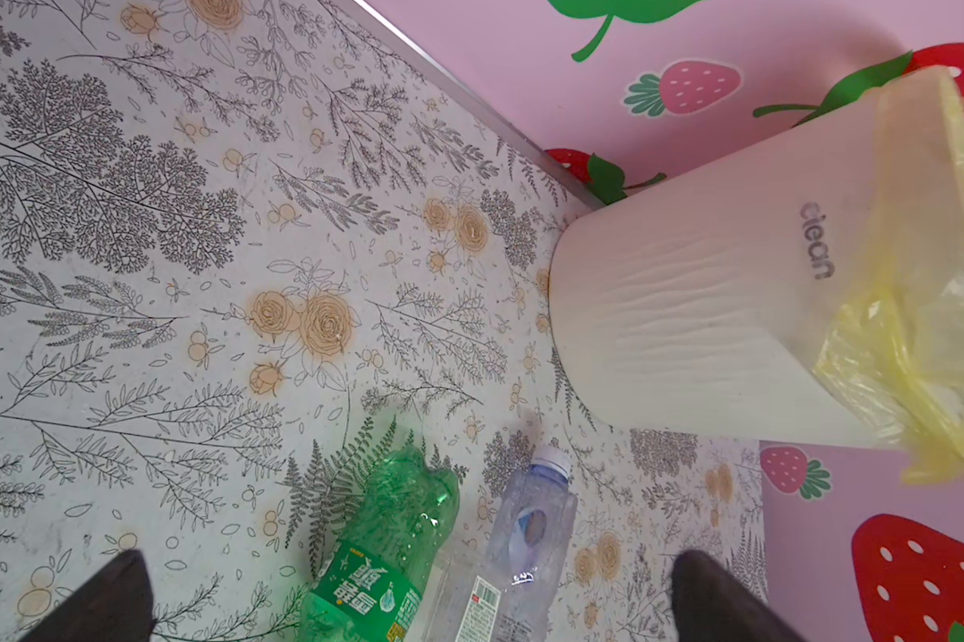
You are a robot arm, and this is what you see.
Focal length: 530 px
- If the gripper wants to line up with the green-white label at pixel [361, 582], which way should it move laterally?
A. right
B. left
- B
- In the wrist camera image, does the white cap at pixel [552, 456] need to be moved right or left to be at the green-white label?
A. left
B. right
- A
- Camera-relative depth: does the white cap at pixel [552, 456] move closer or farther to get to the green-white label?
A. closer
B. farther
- A
